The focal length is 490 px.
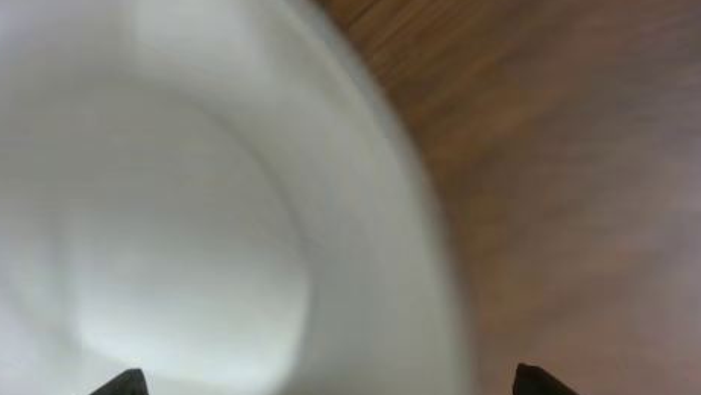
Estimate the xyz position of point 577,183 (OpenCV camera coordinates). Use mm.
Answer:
(54, -3, 120)

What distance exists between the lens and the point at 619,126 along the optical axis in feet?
0.378

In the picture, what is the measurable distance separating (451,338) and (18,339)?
0.162 meters

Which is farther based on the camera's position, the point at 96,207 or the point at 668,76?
the point at 96,207

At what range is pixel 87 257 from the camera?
6.29 inches

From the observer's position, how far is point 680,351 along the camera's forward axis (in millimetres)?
125

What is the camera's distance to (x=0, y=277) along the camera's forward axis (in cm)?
17.2

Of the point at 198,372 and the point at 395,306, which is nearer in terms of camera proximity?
the point at 395,306

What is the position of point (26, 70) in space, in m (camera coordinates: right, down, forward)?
(-0.100, -0.039, 0.146)

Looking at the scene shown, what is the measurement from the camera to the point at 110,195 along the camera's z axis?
151 millimetres

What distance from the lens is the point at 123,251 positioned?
156 mm

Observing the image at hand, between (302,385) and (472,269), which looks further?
(302,385)

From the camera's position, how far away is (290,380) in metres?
0.154

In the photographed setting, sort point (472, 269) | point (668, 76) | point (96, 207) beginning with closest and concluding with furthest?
point (668, 76) → point (472, 269) → point (96, 207)

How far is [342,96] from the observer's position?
127mm

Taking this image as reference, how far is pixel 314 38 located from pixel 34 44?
0.088m

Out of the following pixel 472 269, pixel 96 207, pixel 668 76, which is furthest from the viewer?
pixel 96 207

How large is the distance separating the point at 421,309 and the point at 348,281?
0.85 inches

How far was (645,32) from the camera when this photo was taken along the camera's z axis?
0.110m

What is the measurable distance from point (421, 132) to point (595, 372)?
0.078 metres

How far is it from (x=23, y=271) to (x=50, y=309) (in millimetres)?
17

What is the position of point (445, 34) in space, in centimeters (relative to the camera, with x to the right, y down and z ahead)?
(2.2, -3.8, 11.8)

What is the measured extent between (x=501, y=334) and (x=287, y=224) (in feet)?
0.217
